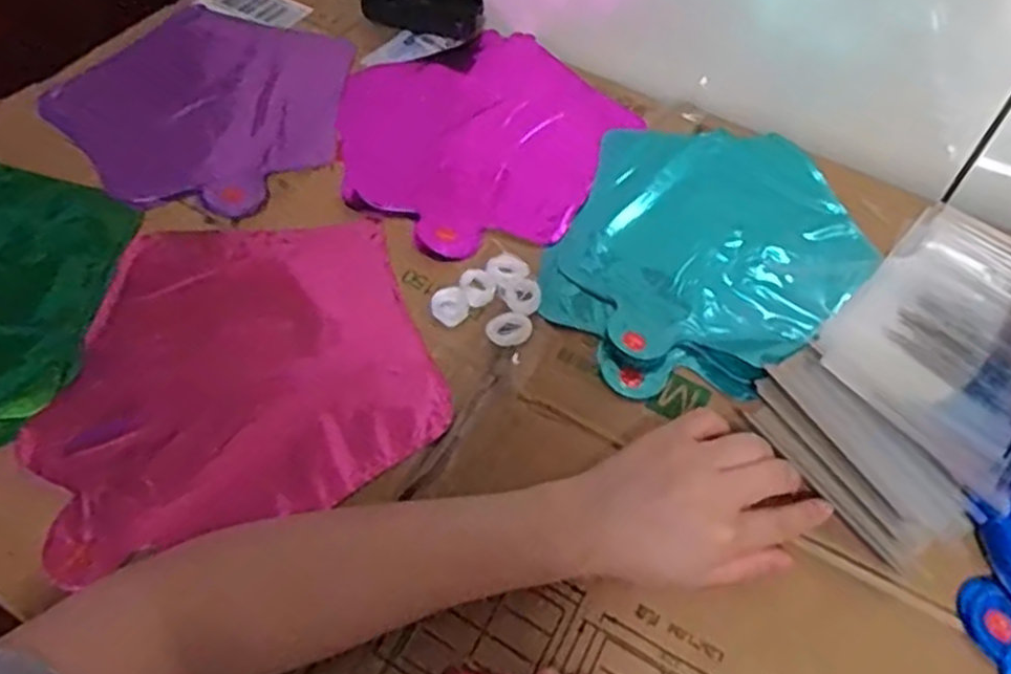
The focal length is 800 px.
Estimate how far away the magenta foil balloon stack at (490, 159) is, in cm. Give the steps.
Edge pixels: (336, 125), (644, 125)
Actual size ≈ 25.4 cm
Size in pixels = 644 − 336 = 308 px
Depth = focal length × actual size ÷ size in pixels = 800 × 25.4 ÷ 308 = 66.0 cm
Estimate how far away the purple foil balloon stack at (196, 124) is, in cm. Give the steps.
Edge pixels: (38, 106), (340, 106)
Actual size ≈ 24.8 cm
Size in pixels = 340 − 38 = 302 px
Depth = focal length × actual size ÷ size in pixels = 800 × 24.8 ÷ 302 = 65.7 cm
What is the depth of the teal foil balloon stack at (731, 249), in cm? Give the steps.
Edge pixels: (541, 258), (881, 258)
Actual size ≈ 24.8 cm
Size in pixels = 881 − 541 = 340 px
Depth = focal length × actual size ÷ size in pixels = 800 × 24.8 ÷ 340 = 58.4 cm
